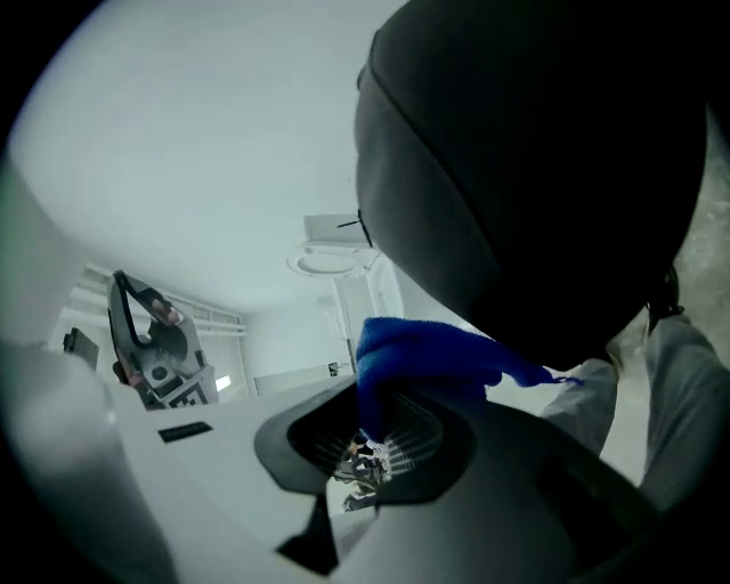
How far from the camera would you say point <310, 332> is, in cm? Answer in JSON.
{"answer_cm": 431.0}

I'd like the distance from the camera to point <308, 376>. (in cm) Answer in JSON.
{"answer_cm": 410.5}

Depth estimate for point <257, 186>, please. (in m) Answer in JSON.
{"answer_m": 0.724}

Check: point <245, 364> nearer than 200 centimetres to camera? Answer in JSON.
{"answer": false}

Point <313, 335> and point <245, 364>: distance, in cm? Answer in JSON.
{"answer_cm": 197.2}

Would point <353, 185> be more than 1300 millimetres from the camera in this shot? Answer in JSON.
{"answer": false}

